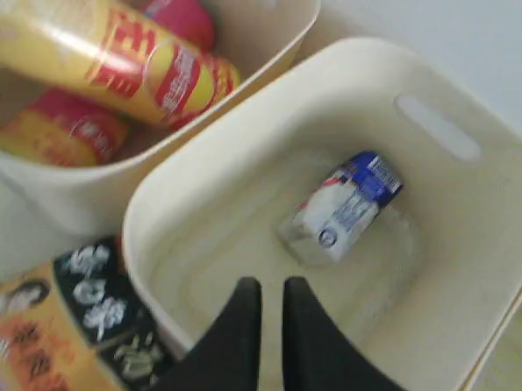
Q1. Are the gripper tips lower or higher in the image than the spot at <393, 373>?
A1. Higher.

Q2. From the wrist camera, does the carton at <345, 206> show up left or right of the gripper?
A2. Right.

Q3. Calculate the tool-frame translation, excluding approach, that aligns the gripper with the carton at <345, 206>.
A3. Right: 0.053 meters, then down: 0.053 meters.

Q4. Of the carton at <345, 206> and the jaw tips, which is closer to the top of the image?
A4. The carton at <345, 206>.

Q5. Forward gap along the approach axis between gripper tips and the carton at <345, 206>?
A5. 0.201 meters.

